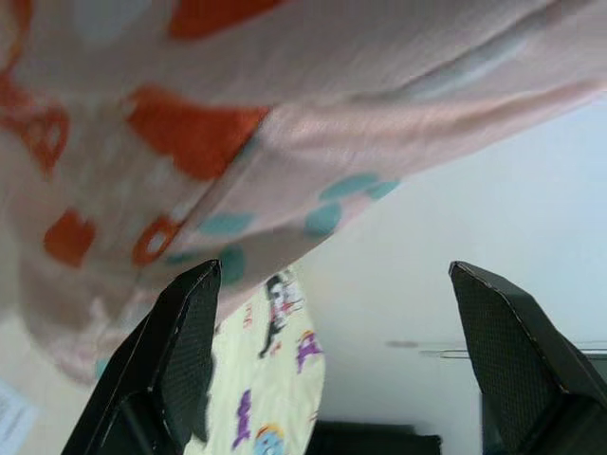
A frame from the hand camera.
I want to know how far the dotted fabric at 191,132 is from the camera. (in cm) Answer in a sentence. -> The depth of the dotted fabric at 191,132 is 8.8 cm.
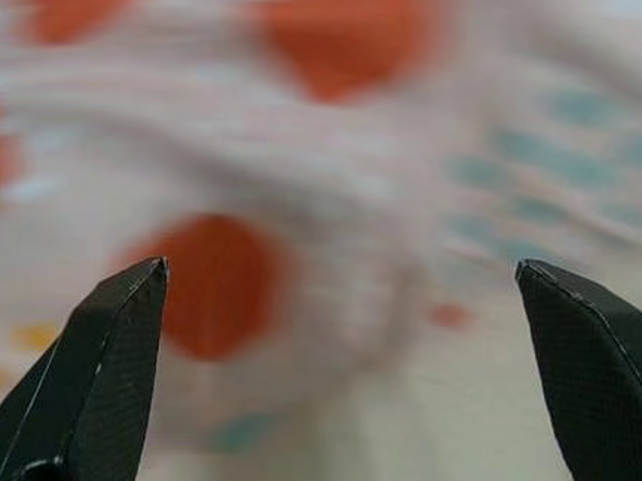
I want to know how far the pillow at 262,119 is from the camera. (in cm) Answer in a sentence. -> The depth of the pillow at 262,119 is 20.1 cm.
